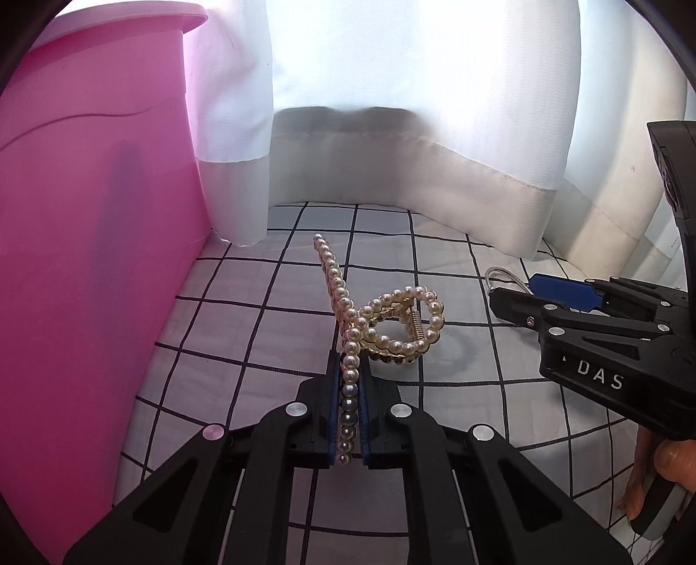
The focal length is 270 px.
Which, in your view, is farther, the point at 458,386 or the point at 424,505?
the point at 458,386

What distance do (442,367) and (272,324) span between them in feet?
0.322

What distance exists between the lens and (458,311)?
0.511 ft

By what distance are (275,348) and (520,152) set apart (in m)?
0.192

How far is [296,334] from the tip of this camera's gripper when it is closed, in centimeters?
3.4

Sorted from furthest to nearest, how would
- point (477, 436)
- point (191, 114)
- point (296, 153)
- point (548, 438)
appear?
1. point (296, 153)
2. point (191, 114)
3. point (548, 438)
4. point (477, 436)

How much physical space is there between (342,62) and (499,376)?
0.236 m

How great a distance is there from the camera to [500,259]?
0.186 metres

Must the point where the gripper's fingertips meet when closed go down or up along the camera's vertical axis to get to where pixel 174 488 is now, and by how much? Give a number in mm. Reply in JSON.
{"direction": "down", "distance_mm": 17}

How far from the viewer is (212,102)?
120 mm

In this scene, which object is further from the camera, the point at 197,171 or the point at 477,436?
the point at 197,171

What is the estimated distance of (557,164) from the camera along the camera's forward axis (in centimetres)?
12.3

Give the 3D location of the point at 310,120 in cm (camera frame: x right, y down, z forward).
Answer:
(-3.0, -13.6, 18.1)

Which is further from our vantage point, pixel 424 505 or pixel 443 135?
pixel 443 135

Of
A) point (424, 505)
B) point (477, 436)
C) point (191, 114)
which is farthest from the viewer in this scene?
point (191, 114)

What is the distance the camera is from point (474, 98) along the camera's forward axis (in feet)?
0.401

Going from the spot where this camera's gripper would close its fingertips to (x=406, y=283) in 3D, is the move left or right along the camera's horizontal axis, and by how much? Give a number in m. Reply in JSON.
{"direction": "right", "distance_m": 0.038}

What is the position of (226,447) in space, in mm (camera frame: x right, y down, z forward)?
(-35, 45, 61)

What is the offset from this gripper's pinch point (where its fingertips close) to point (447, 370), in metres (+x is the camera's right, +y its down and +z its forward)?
(0.053, 0.008, 0.001)

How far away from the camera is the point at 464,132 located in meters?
0.147

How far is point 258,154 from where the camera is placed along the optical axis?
0.152 metres

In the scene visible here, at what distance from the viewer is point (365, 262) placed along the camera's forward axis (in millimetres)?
182

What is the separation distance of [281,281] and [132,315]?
9.7 cm

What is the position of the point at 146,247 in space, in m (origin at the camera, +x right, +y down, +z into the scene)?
(-0.114, -0.025, 0.118)

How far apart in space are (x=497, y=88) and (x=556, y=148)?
5.4 centimetres

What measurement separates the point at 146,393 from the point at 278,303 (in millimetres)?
102

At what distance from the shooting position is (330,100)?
16.9 centimetres
